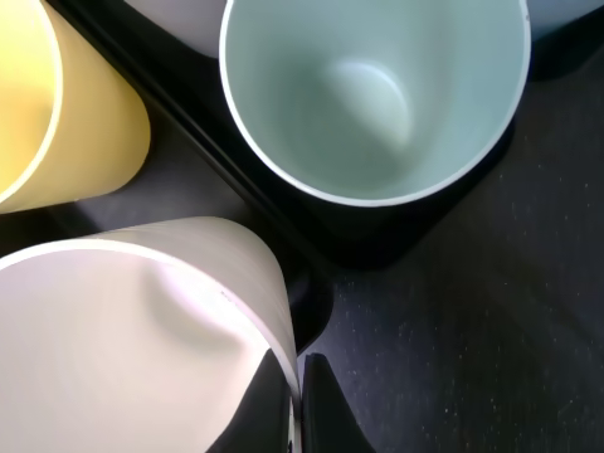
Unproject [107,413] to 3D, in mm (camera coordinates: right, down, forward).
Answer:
(-54, 52, 113)

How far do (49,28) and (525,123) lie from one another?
187 mm

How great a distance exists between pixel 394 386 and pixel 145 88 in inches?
7.26

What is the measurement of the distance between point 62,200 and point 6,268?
7.2 centimetres

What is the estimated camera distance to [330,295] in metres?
0.195

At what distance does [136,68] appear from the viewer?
0.634 feet

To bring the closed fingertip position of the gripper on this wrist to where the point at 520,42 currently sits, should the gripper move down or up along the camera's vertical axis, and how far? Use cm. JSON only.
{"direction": "up", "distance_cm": 7.7}

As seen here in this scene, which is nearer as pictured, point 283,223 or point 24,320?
point 24,320

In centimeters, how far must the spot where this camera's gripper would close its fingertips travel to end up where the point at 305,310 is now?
9.6

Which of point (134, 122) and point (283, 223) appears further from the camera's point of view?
point (283, 223)

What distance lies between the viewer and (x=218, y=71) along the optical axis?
19.2 cm

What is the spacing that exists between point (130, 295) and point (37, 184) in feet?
0.145

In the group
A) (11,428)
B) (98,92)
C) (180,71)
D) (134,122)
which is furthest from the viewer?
(180,71)

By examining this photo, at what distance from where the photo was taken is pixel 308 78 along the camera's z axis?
182 mm

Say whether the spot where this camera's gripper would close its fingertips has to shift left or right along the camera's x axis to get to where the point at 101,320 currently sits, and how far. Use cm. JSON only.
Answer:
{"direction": "left", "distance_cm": 5.9}

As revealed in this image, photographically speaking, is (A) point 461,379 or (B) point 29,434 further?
(A) point 461,379

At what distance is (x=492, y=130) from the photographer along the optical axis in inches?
4.11

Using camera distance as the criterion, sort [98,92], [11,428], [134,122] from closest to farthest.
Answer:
[11,428]
[98,92]
[134,122]

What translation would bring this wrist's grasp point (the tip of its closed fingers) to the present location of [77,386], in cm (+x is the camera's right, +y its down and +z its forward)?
(-6.0, 1.3, 1.2)

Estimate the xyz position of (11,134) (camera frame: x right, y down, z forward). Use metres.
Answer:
(-0.123, -0.039, 0.171)

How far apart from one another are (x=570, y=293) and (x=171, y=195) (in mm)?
192

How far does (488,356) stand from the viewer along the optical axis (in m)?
0.194

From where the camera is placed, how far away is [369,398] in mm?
197

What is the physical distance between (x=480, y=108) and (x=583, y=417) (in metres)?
0.165

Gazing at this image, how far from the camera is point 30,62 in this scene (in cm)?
16.5

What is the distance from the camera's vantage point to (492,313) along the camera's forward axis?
19.3 centimetres

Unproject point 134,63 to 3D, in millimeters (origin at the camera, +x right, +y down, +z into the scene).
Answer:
(-79, -77, 193)
